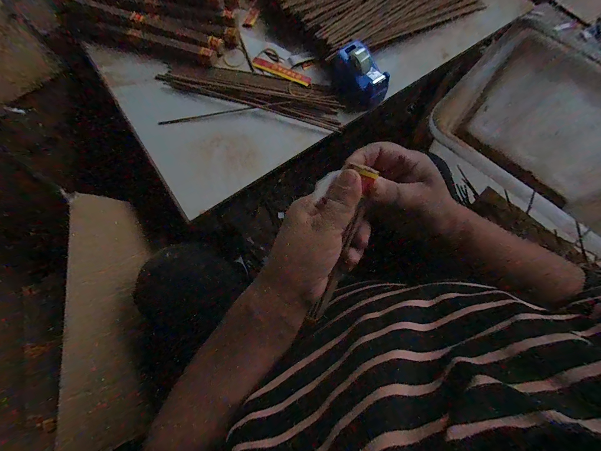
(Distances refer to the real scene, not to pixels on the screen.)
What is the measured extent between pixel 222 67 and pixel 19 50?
1.600 ft

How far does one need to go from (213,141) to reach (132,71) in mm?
219

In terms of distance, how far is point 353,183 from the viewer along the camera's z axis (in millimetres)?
191

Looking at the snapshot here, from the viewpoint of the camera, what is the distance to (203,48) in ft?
1.535

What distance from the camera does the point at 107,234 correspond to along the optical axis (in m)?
0.447

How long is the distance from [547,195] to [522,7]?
578 mm

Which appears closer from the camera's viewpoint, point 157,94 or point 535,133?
point 157,94

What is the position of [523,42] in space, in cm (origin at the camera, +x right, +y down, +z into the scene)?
(54.1, -44.5, 62.5)

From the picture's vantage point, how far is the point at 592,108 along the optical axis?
0.655m

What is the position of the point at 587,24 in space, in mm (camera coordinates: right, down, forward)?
(1081, -758, 971)

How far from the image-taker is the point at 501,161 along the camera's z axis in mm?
880

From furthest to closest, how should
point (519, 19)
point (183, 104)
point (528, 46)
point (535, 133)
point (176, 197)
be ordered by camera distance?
point (535, 133)
point (528, 46)
point (519, 19)
point (183, 104)
point (176, 197)

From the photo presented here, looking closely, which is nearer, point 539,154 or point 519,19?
point 519,19

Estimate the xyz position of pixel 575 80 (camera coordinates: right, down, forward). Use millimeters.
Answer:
(687, -362, 642)

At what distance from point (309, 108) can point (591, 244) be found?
0.611 metres

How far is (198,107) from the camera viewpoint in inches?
18.24

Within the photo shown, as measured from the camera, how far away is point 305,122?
444mm

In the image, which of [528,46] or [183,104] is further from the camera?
[528,46]

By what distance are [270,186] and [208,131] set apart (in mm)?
150

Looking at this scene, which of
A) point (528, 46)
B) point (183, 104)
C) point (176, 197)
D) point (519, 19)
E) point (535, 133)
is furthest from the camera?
point (535, 133)

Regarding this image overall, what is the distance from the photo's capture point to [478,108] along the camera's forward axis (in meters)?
0.821

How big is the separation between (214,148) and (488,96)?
0.836 meters

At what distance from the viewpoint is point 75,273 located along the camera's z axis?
38.0 centimetres
